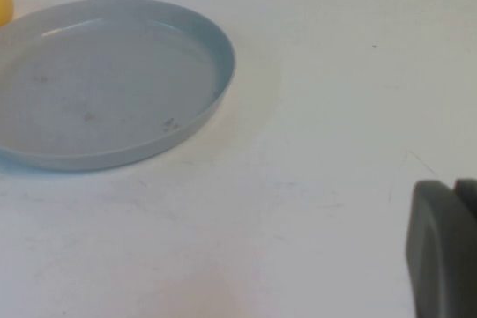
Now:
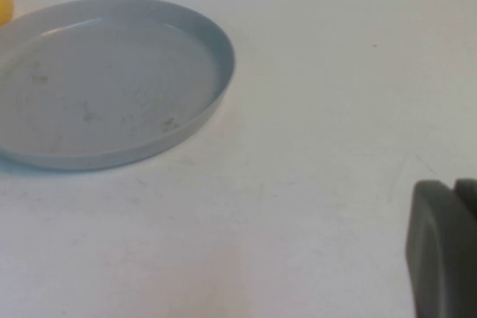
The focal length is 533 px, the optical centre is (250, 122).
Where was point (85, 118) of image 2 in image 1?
[86, 119]
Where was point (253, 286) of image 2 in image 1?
[253, 286]
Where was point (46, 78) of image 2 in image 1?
[46, 79]
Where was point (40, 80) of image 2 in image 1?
[40, 81]
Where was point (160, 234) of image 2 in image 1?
[160, 234]
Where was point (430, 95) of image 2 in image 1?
[429, 96]
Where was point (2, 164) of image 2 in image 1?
[2, 164]
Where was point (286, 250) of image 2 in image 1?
[286, 250]
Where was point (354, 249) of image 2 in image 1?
[353, 249]
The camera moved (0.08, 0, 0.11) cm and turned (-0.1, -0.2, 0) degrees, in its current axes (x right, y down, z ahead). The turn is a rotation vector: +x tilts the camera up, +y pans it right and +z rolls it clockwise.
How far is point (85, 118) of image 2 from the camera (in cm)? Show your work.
Same point in image 1: (86, 119)
Lens distortion: small
Without the rotation = (86, 119) rotated by (0.1, 0.2, 0) degrees = (88, 118)
Shift in x = 88 - 85 = 3 px, too small to triangulate
Depth by eye ≈ 35.0 cm
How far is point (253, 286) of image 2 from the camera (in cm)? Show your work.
Same point in image 1: (253, 286)
Lens distortion: small
Without the rotation = (253, 286) rotated by (0.1, 0.2, 0) degrees = (255, 285)
Shift in x = 255 - 253 = 2 px, too small to triangulate
Depth by eye ≈ 26.4 cm
